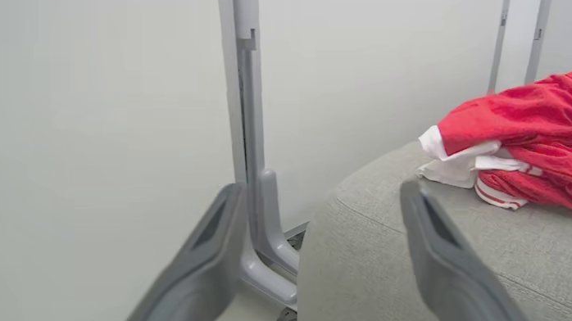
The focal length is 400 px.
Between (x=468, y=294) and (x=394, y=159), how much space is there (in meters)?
0.484

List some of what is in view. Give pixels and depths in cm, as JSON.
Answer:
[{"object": "clothing", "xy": [565, 135], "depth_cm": 36.4}]

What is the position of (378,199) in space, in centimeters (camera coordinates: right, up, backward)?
(10.6, -4.5, -44.9)

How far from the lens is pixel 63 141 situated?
519 mm

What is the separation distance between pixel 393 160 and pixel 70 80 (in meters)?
0.413

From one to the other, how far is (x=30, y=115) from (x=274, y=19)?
386mm

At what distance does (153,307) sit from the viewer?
0.240 feet

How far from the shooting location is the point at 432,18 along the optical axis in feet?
3.288

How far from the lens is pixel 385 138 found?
102.8 cm

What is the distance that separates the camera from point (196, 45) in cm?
60.6

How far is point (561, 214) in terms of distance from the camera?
1.155ft

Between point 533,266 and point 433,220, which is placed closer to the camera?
point 433,220

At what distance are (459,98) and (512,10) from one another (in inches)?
13.27

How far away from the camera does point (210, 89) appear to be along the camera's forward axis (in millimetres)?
641

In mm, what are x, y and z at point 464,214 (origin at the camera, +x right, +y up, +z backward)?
(180, -54, -384)

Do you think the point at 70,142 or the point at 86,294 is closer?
the point at 70,142

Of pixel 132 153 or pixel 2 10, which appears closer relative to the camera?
pixel 2 10

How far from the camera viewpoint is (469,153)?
381 millimetres
